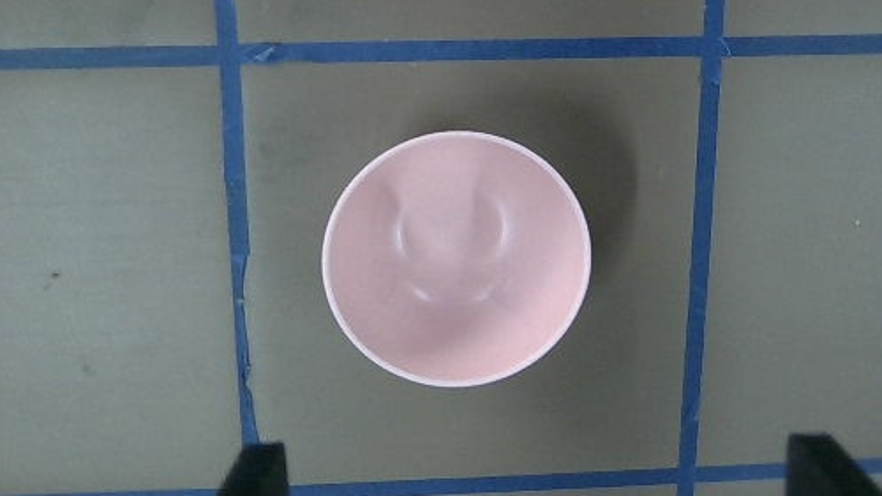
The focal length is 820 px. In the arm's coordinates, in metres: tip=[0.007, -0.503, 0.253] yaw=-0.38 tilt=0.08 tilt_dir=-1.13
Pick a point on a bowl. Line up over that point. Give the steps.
Bowl: at (457, 253)
Where the gripper would land: (469, 200)
Gap right in the picture ~ -0.006 m
Gap up in the picture ~ -0.028 m
Picture right, in the arm's axes = (cos(yaw), sin(yaw)) = (cos(-0.38), sin(-0.38)) = (0.929, -0.371)
Picture up, in the arm's axes = (-sin(yaw), cos(yaw)) = (0.371, 0.929)
Move = gap right * picture right + gap up * picture up = -0.006 * (0.929, -0.371) + (-0.028) * (0.371, 0.929) = (-0.016, -0.024) m
Target = tip + move = (0.007, -0.503) + (-0.016, -0.024) = (-0.009, -0.527) m
Distance to move = sqrt((-0.016)**2 + (-0.024)**2) = 0.029 m
Already lined up (within 0.02 m)? 0.029 >= 0.02, so no
